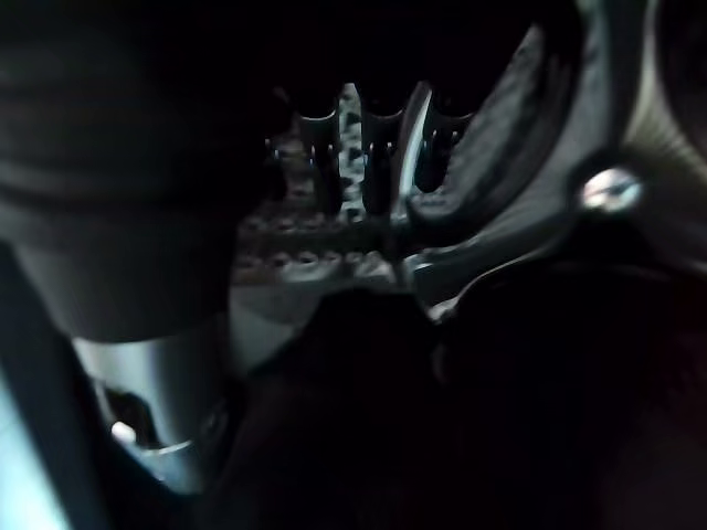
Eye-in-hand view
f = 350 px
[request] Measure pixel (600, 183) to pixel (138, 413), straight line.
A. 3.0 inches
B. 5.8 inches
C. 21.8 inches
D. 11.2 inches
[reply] B.
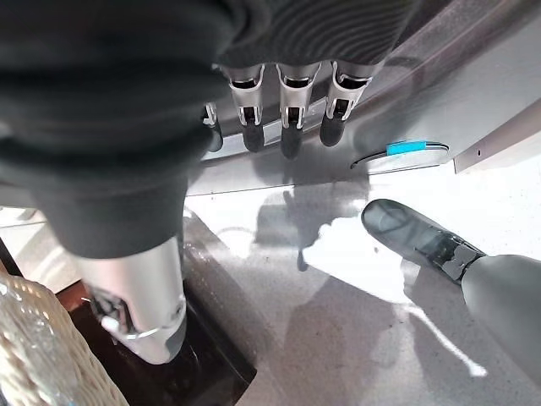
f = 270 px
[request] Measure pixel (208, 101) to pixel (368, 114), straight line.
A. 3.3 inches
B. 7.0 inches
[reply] B.
